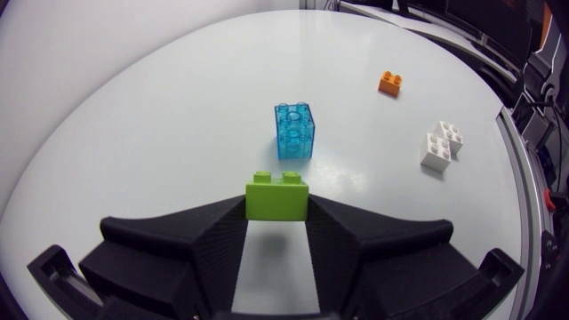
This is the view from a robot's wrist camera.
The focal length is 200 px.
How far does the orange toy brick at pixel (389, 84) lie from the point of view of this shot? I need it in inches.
9.6
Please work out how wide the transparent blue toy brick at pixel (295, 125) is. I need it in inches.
1.2
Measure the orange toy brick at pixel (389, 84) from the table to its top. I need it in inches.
0.9
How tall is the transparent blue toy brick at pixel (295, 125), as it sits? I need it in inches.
1.5
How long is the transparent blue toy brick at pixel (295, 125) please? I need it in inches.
1.8
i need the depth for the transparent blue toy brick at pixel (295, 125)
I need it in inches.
6.4
